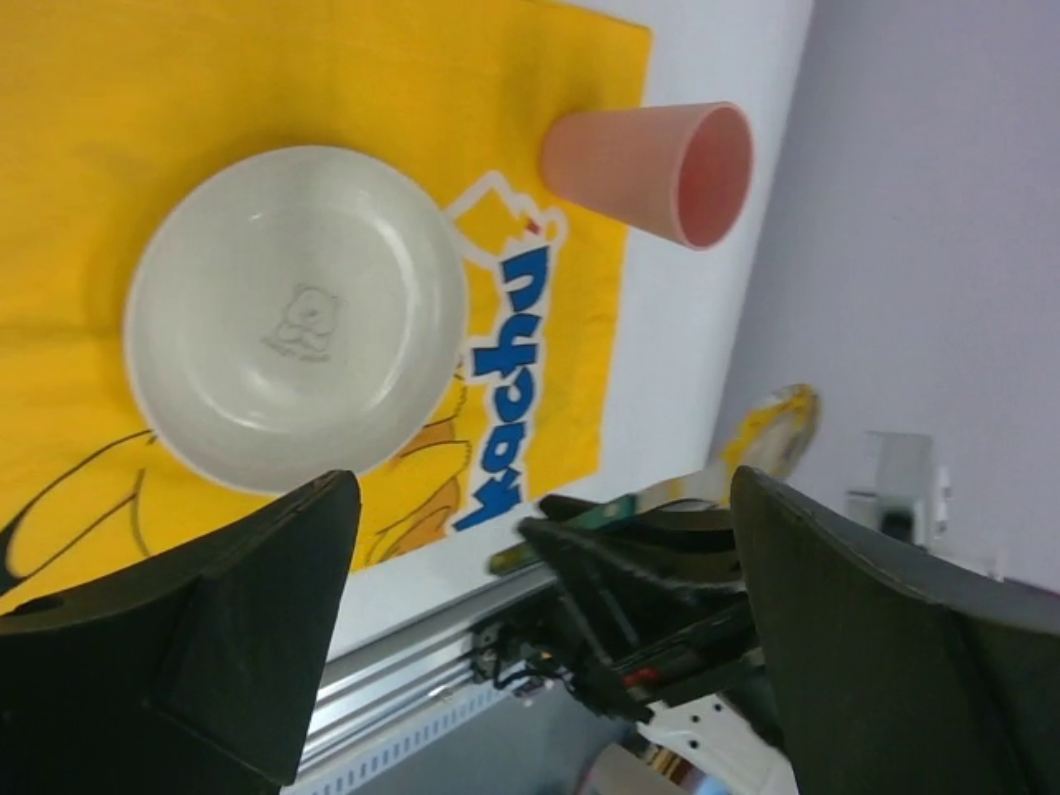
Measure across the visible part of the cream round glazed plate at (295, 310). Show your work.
Actual size: about 19.5 cm
Edges: (126, 359), (462, 275)
Size in the image = sqrt((462 - 126)^2 + (359 - 275)^2) = 346 px
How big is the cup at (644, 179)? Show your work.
Actual size: about 13.8 cm
Edges: (548, 186), (751, 173)
Size in the image = sqrt((751 - 548)^2 + (186 - 173)^2) = 203 px
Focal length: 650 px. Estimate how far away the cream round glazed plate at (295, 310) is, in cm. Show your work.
Depth = focal length * actual size / size in the image = 650 * 19.5 / 346 = 36.6 cm
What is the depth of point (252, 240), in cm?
33.6
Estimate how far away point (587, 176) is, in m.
0.43
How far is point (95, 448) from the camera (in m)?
0.32
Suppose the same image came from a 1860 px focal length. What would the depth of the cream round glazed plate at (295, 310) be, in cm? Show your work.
Depth = focal length * actual size / size in the image = 1860 * 19.5 / 346 = 104.8 cm
